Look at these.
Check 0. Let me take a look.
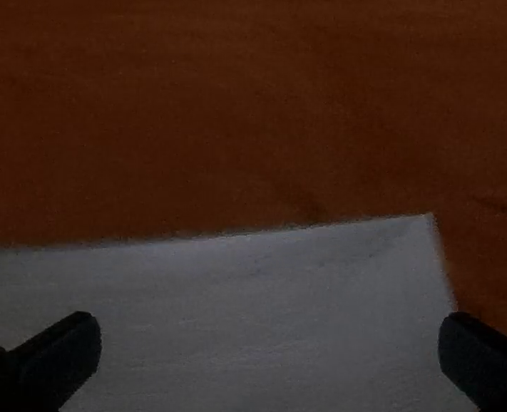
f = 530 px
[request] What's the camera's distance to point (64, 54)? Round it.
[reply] 26 in
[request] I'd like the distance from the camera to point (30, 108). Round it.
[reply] 24 in
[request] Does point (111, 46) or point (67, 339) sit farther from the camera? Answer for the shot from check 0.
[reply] point (111, 46)
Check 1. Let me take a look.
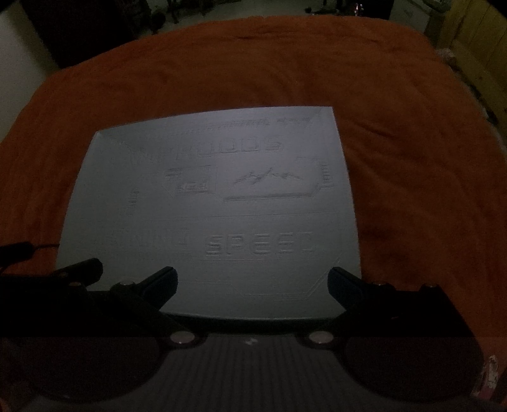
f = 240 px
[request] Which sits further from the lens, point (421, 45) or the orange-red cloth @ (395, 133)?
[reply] point (421, 45)
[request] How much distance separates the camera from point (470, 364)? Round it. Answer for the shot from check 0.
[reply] 4 in
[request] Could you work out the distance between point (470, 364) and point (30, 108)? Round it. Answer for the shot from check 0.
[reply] 24 in
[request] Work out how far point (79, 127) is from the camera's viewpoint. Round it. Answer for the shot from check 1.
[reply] 20 in
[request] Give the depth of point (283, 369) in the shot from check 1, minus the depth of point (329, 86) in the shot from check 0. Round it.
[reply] -21 in
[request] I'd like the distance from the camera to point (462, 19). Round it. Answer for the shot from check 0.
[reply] 25 in
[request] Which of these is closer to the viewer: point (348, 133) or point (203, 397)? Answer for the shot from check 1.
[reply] point (203, 397)
